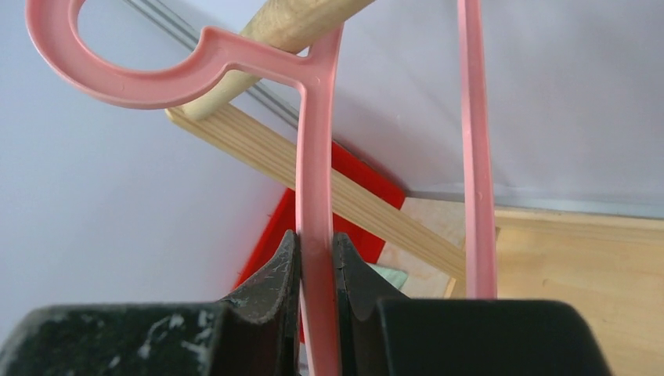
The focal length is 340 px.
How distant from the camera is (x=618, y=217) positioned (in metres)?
0.468

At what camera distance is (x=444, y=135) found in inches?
24.75

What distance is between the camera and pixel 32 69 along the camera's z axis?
570 mm

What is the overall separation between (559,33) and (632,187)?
31.2 centimetres

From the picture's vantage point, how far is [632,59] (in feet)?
1.116

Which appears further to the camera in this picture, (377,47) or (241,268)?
(241,268)

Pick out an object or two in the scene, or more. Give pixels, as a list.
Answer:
- round wooden rail (282,27)

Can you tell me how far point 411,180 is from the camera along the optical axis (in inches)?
34.85

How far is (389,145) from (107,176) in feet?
1.878

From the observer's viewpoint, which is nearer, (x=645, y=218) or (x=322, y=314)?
(x=322, y=314)

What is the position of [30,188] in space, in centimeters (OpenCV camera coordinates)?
(-51.7, -0.3, 57.3)

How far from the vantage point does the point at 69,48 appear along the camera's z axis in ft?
0.393

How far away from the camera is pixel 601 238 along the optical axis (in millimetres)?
501

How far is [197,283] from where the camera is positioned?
2.360ft

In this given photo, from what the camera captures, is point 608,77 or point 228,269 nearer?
point 608,77

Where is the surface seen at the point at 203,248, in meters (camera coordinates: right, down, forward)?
(-0.276, 0.125, 0.723)

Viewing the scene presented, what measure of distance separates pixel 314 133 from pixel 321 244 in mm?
44

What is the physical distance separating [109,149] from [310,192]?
2.125 feet
